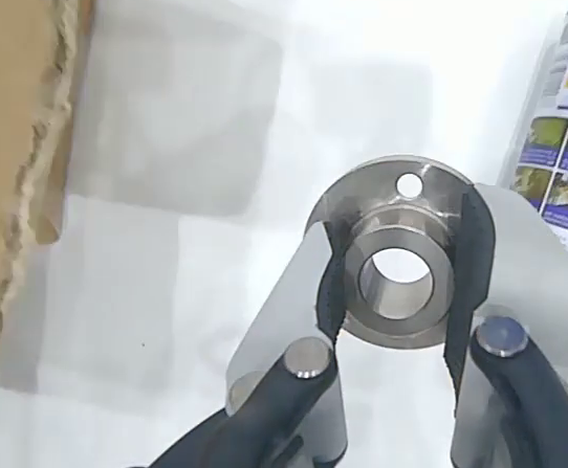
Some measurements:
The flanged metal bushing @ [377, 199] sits 13 centimeters from the camera.
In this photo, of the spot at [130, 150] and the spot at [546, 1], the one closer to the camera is the spot at [546, 1].
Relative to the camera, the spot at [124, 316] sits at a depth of 33 centimeters.
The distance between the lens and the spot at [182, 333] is 33 centimeters.
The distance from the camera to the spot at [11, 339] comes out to 35 centimeters.
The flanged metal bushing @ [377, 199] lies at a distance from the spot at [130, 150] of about 23 centimeters.
